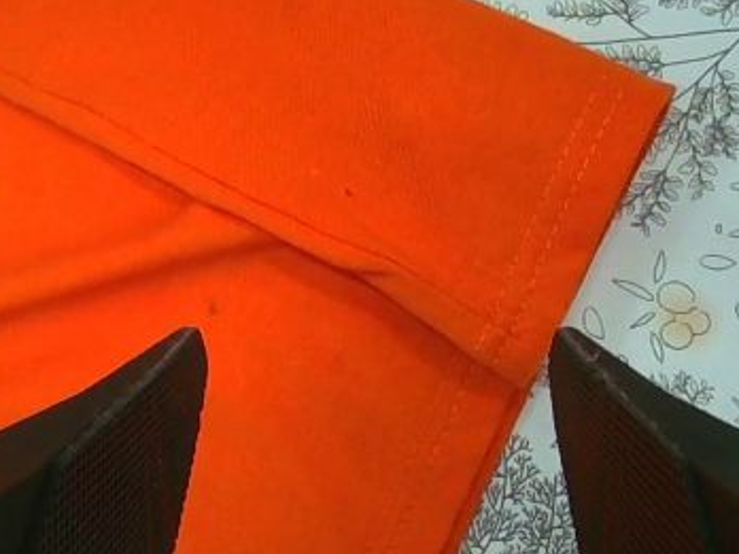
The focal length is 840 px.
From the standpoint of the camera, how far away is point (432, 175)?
0.222 metres

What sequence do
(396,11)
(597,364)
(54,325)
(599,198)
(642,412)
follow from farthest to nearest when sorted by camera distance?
(54,325), (396,11), (599,198), (597,364), (642,412)

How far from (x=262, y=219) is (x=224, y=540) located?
0.298 ft

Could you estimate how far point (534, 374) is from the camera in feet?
0.707

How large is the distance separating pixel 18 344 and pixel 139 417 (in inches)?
6.44

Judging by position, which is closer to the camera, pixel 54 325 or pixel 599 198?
pixel 599 198

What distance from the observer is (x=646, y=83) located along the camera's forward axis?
212 mm

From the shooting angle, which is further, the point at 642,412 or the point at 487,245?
the point at 487,245

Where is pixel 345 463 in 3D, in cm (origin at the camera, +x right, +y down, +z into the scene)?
(-0.7, 5.1, 23.3)

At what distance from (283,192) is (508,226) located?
6.4 centimetres

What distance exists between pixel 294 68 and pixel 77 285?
0.302 ft

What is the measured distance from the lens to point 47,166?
0.261 m

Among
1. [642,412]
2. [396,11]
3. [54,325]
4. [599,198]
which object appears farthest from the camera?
[54,325]

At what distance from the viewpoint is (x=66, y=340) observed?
0.253 metres

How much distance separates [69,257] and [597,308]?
15.6 cm

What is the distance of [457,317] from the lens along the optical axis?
0.716ft

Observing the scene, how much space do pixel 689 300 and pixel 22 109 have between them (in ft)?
0.689

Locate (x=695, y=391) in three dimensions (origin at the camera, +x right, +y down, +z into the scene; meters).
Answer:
(0.085, 0.030, 0.218)

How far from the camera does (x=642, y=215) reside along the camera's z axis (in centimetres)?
22.5

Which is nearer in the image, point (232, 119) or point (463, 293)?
point (463, 293)

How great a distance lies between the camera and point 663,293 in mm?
222

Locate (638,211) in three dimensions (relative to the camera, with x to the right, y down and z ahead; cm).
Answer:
(7.3, -1.8, 22.5)

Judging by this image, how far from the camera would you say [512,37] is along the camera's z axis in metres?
0.223
